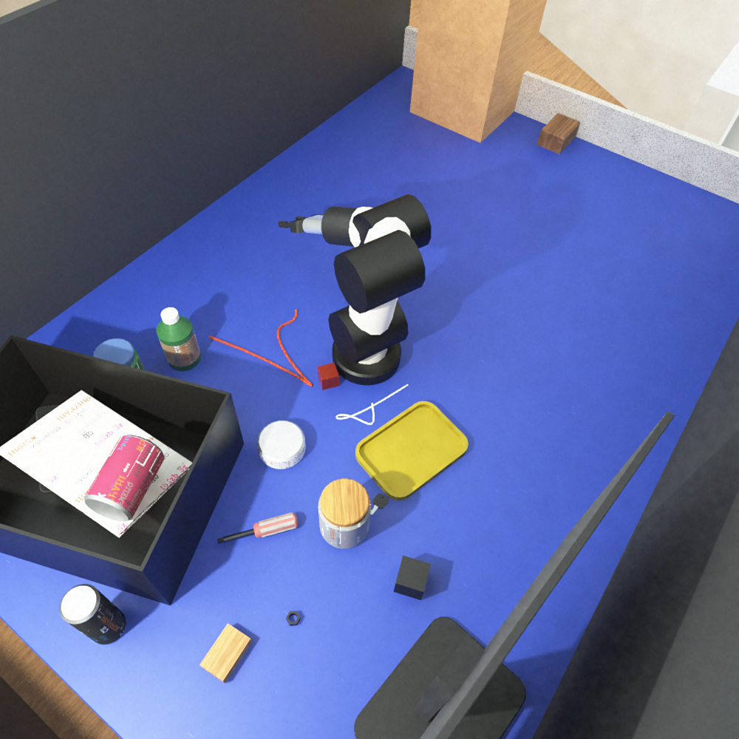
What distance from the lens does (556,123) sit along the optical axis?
5.539 feet

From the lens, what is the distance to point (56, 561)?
3.081ft

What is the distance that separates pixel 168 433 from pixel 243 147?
75.7cm

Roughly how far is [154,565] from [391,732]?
1.335 ft

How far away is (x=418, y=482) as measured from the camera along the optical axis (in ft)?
3.585

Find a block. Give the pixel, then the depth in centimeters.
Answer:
(226, 653), 91.5 centimeters

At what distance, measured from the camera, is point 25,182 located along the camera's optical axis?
3.575 ft

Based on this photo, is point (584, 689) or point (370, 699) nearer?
point (584, 689)

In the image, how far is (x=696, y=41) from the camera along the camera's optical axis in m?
2.682

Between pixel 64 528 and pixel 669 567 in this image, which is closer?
pixel 669 567

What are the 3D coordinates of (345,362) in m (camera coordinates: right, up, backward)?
(-0.047, 0.014, -1.214)

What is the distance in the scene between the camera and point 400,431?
1.165 m

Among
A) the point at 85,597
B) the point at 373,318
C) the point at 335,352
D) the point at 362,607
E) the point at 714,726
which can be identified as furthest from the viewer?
the point at 335,352

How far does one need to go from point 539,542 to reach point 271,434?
1.638 feet

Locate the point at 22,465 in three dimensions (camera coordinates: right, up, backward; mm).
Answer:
(-529, -147, -947)

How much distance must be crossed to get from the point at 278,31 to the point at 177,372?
0.815m

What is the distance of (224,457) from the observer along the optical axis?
1051 millimetres

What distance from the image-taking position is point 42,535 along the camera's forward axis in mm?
1026
